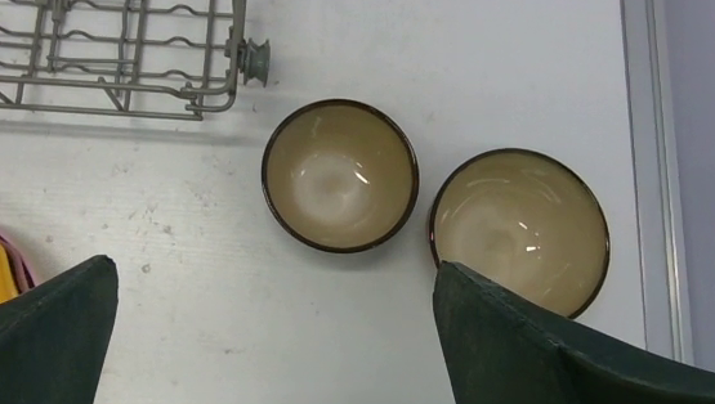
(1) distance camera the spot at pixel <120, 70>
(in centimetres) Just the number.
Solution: 43.2
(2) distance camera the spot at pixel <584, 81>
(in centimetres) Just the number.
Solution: 51.9
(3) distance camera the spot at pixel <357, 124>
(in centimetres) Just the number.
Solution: 42.3
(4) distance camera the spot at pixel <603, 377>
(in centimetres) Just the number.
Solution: 7.5
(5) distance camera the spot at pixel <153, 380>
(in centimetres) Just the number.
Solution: 40.1
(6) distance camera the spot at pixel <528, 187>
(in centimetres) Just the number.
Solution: 43.6
